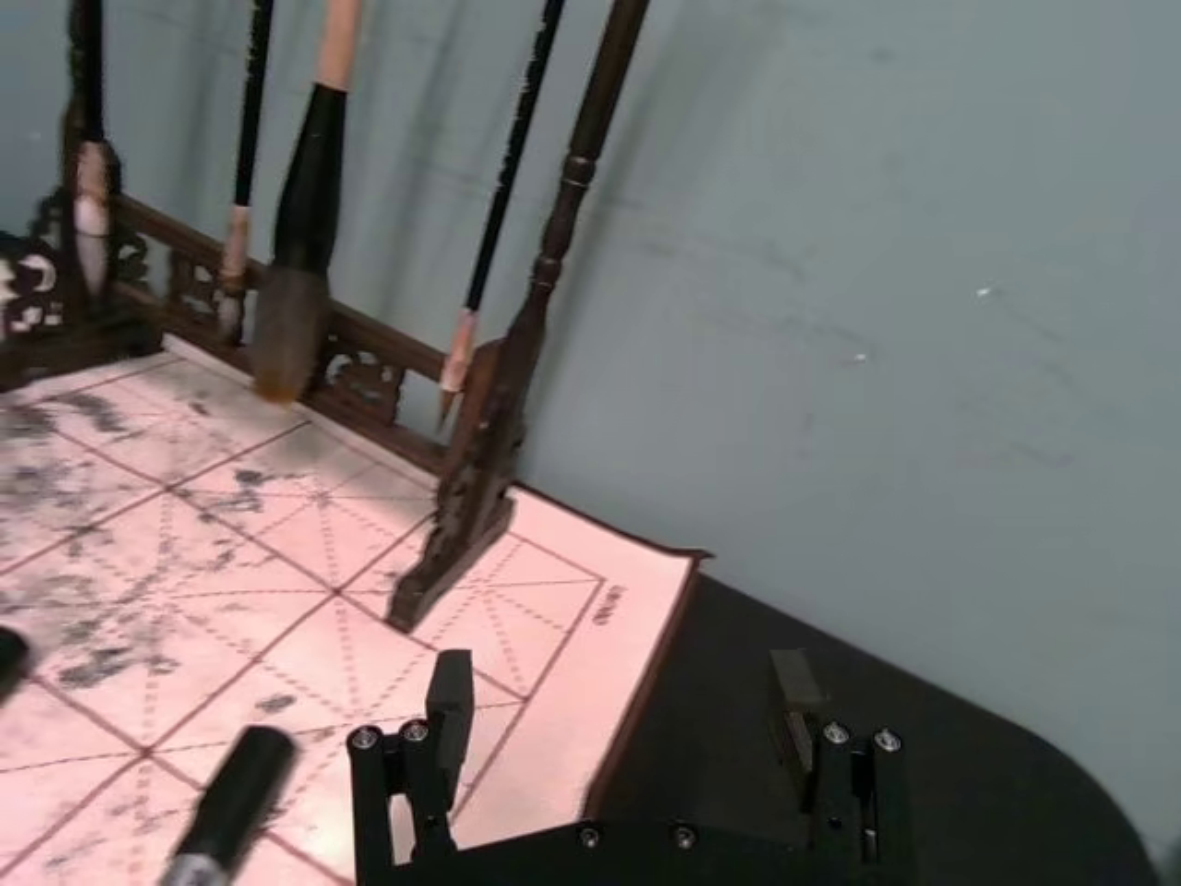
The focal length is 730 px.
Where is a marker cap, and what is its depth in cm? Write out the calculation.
Location: (229, 798)
Edges: (208, 783), (265, 815)
Apparent size = sqrt((265 - 208)^2 + (815 - 783)^2) = 65 px
Physical size: about 2.0 cm
Distance = focal length * physical size / apparent size = 730 * 2.0 / 65 = 22.5 cm
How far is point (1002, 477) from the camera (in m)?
0.375
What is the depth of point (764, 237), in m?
0.371
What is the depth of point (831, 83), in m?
0.337
